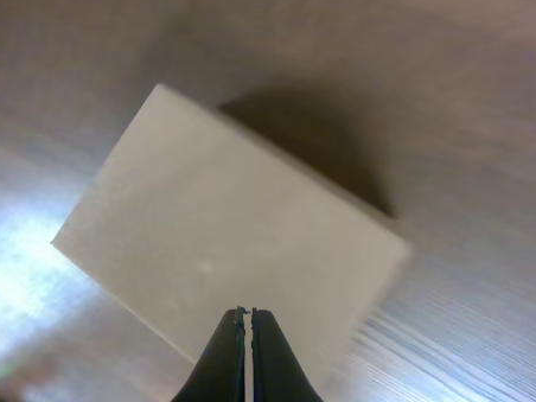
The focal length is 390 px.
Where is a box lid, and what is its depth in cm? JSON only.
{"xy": [219, 229], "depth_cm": 25.5}
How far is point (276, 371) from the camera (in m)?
0.063
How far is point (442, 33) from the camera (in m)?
0.300
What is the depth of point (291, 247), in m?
0.241
